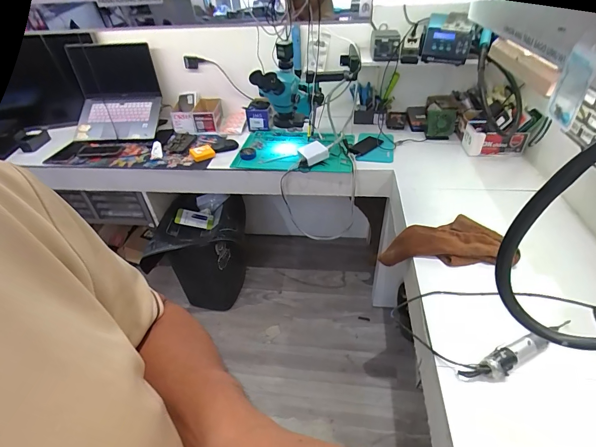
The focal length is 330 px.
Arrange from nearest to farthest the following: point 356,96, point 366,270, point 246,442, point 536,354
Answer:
1. point 246,442
2. point 536,354
3. point 356,96
4. point 366,270

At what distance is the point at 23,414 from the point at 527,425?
2.206 feet

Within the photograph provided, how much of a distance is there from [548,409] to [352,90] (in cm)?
105.7

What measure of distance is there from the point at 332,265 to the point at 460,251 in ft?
3.558

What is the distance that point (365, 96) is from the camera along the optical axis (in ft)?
4.221

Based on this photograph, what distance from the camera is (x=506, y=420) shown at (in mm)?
543

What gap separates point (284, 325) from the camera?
158.9 centimetres

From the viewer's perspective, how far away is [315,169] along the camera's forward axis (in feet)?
3.725

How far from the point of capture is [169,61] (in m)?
1.245

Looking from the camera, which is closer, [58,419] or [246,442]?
[58,419]

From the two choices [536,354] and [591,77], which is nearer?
[591,77]

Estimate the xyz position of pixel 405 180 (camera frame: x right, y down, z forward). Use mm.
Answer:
(347, -139, 1067)

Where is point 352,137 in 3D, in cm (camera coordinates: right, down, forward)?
(20.7, -33.0, 126.2)

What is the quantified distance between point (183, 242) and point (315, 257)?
0.801 meters

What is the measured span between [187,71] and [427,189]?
99.3 cm

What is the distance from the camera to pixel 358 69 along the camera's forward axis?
3.643 ft

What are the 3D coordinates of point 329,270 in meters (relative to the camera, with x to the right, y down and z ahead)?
(0.176, 0.262, 1.822)

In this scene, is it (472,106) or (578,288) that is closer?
(578,288)

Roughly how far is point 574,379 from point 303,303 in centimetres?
124.2

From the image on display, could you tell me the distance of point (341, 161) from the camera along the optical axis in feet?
3.766

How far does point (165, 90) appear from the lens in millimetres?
1315

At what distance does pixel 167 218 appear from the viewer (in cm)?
135.9

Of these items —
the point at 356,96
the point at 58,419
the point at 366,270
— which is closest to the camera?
the point at 58,419
